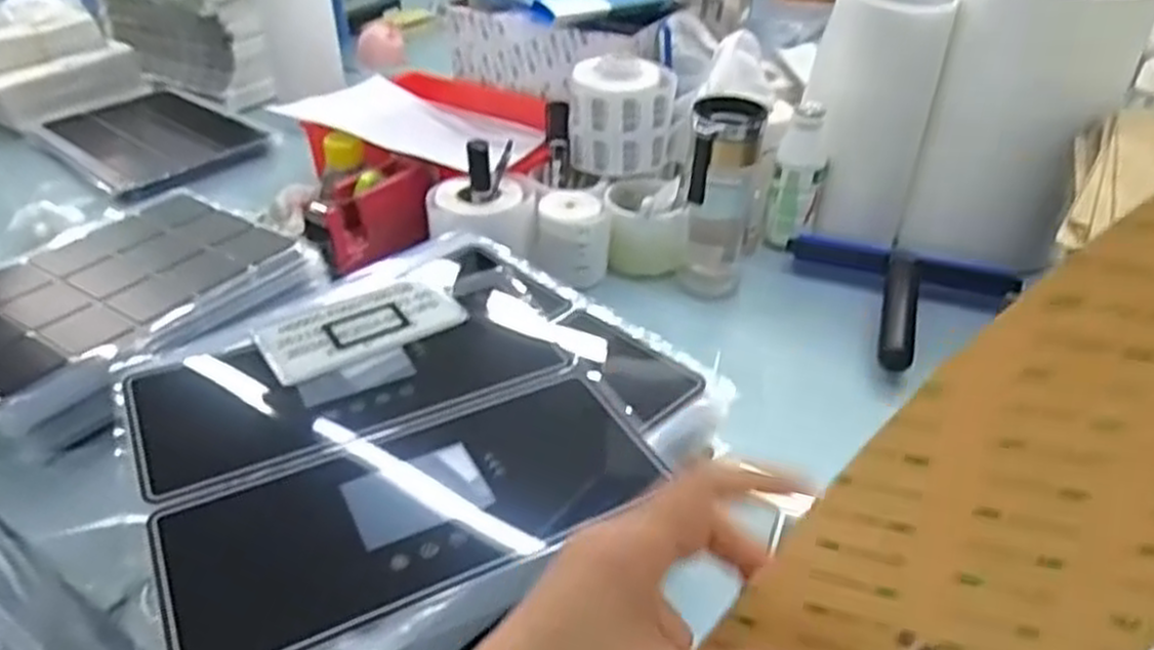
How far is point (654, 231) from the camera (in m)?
0.79
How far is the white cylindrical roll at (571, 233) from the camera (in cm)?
79.2
